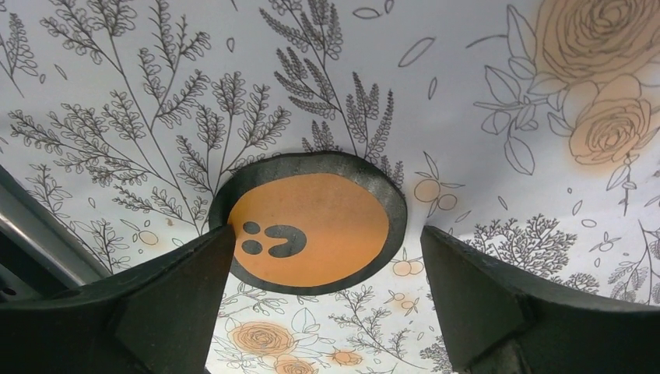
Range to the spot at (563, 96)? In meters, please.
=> 0.112m
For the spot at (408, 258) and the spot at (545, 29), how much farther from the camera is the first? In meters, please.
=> 0.060m
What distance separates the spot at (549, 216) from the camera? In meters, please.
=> 0.143m
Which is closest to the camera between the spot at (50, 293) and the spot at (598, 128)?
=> the spot at (598, 128)
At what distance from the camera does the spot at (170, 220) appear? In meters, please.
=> 0.151m
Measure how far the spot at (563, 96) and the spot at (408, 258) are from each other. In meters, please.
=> 0.091m
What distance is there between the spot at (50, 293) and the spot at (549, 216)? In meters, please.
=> 0.250m
